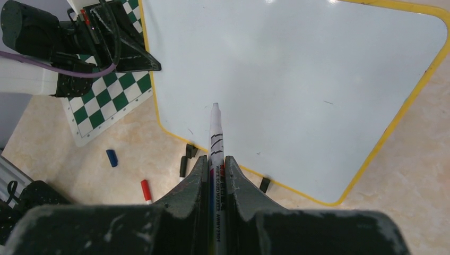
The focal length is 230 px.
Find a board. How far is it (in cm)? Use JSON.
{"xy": [313, 68], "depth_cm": 26.2}
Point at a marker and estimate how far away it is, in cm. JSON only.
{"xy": [216, 163], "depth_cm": 12.6}
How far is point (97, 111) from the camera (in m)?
0.544
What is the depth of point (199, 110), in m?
0.380
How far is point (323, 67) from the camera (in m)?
0.256
